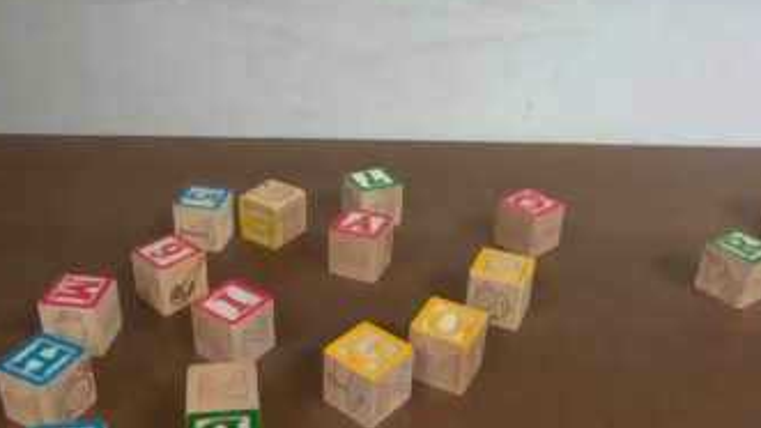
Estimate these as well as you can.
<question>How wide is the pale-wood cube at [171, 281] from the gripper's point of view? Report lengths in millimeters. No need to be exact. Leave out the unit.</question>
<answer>39</answer>
